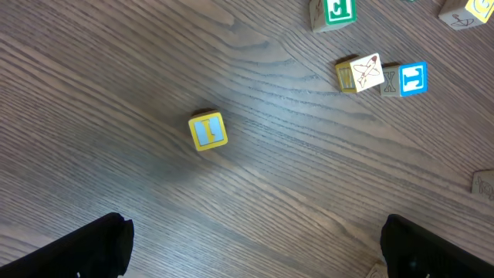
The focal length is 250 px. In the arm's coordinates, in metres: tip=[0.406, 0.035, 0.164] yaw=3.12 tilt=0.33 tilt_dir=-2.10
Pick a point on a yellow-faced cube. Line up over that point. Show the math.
Yellow-faced cube: pixel (206, 126)
Spot straight below the gripper: (220, 145)
Offset right in the picture ≈ -0.015 m
Offset up in the picture ≈ 0.024 m
Picture right, in the arm's axes = (cos(yaw), sin(yaw)) = (cos(3.12), sin(3.12)) = (-1.000, 0.022)
Picture up, in the arm's axes = (-sin(yaw), cos(yaw)) = (-0.022, -1.000)
Move = offset right · picture right + offset up · picture up = -0.015 · (-1.000, 0.022) + 0.024 · (-0.022, -1.000) = (0.014, -0.024) m
Goal = tip + move = (0.406, 0.035) + (0.014, -0.024) = (0.420, 0.011) m
Length of the move = √(0.014² + (-0.024)²) = 0.028 m
Lined up to begin with (within 0.02 m)? 0.028 ≥ 0.02, so no
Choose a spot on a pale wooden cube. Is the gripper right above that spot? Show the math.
Pale wooden cube: pixel (333, 12)
Spot straight below the gripper: (220, 145)
Offset right in the picture ≈ 0.099 m
Offset up in the picture ≈ 0.125 m
Picture right, in the arm's axes = (cos(yaw), sin(yaw)) = (cos(3.12), sin(3.12)) = (-1.000, 0.022)
Picture up, in the arm's axes = (-sin(yaw), cos(yaw)) = (-0.022, -1.000)
Move = offset right · picture right + offset up · picture up = 0.099 · (-1.000, 0.022) + 0.125 · (-0.022, -1.000) = (-0.102, -0.123) m
Goal = tip + move = (0.406, 0.035) + (-0.102, -0.123) = (0.304, -0.088) m
Length of the move = √((-0.102)² + (-0.123)²) = 0.160 m
Lined up (within 0.02 m)? 0.160 ≥ 0.02, so no
